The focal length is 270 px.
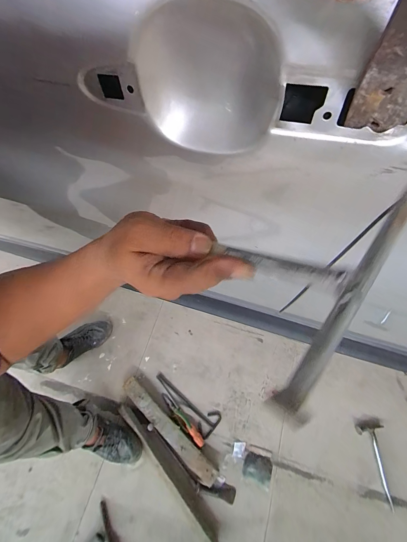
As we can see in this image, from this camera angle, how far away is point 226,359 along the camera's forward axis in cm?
107.0

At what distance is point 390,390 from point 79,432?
112.2 cm

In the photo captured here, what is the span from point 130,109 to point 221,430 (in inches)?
40.63

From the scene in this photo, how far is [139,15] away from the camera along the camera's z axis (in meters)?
0.182

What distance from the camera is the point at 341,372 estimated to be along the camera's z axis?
99.8 centimetres

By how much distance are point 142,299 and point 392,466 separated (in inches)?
42.93

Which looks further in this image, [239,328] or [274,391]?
[239,328]

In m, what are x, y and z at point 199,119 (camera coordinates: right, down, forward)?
(-0.004, -0.135, 0.236)

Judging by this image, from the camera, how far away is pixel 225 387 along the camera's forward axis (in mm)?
1025

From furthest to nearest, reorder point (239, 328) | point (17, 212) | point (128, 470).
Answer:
point (239, 328)
point (128, 470)
point (17, 212)

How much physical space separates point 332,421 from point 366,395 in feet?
0.535

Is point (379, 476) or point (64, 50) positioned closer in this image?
point (64, 50)

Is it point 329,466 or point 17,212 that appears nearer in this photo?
point 17,212

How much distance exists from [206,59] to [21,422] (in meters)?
0.714

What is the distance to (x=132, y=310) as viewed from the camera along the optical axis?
112.0 centimetres

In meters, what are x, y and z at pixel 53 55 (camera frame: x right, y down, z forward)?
(-0.121, -0.174, 0.214)

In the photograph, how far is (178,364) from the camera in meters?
1.043

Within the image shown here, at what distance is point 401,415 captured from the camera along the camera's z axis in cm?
101.0

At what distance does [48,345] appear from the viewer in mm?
899

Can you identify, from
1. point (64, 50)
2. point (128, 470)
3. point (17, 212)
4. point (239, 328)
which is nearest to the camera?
point (64, 50)

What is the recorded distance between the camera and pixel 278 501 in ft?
2.843

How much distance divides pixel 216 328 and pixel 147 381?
0.342 m

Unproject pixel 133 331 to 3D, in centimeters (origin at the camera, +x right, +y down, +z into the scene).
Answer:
(-29.1, 25.3, 110.9)
